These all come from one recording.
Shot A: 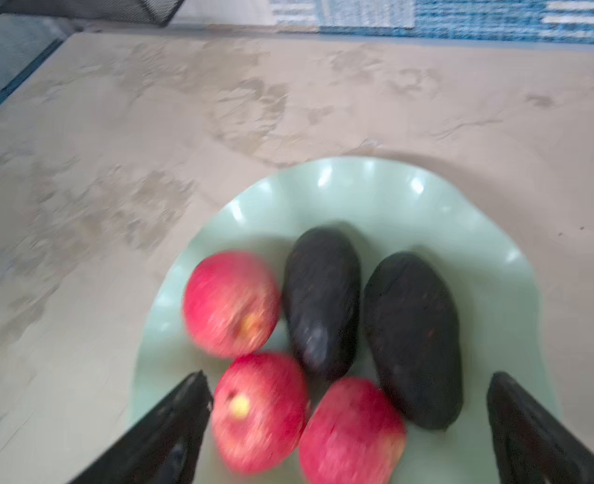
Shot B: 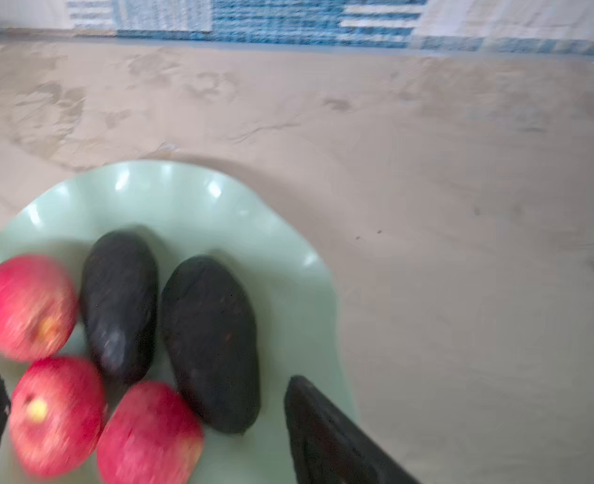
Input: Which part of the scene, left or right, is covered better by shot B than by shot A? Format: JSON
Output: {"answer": "right"}
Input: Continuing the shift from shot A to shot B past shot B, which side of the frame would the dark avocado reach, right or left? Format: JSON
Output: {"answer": "left"}
